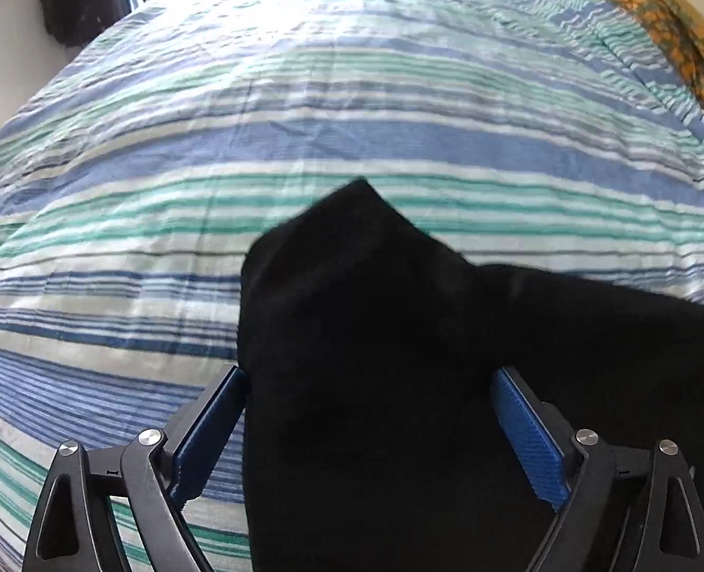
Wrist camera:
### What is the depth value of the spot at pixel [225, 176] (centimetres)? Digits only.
21.3

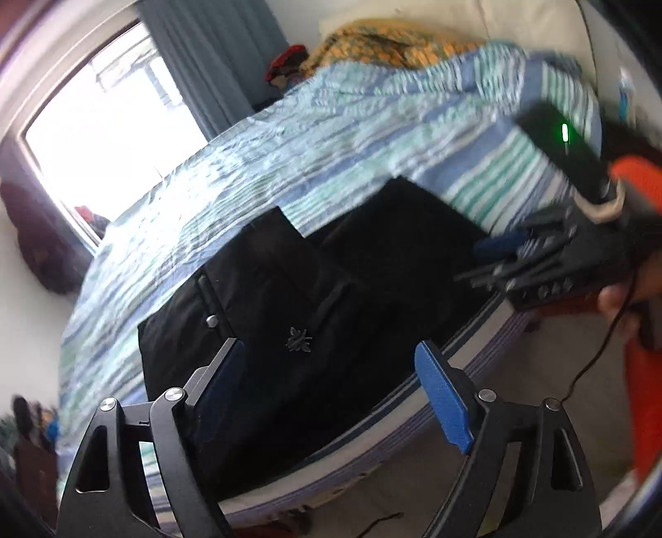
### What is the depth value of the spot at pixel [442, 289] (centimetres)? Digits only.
20.5

